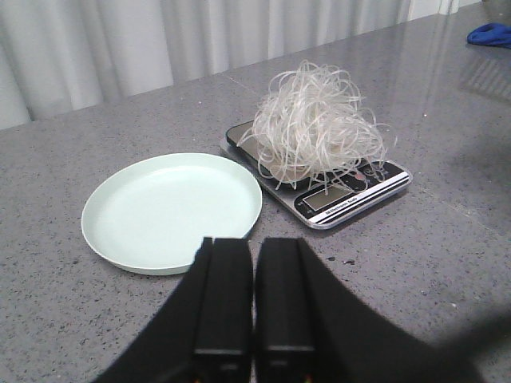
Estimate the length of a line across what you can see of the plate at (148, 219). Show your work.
True size ~ 18.0 cm
Edges: (97, 253), (243, 167)
Size in the image = sqrt((243 - 97)**2 + (253 - 167)**2) = 169 px
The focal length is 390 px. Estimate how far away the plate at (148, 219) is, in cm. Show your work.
Distance = focal length * true size / size in the image = 390 * 18.0 / 169 = 41.5 cm
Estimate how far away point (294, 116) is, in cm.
40.6
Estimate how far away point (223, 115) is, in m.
0.614
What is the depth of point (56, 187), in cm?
47.2
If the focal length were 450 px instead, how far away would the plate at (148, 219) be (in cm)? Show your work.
Distance = focal length * true size / size in the image = 450 * 18.0 / 169 = 47.9 cm
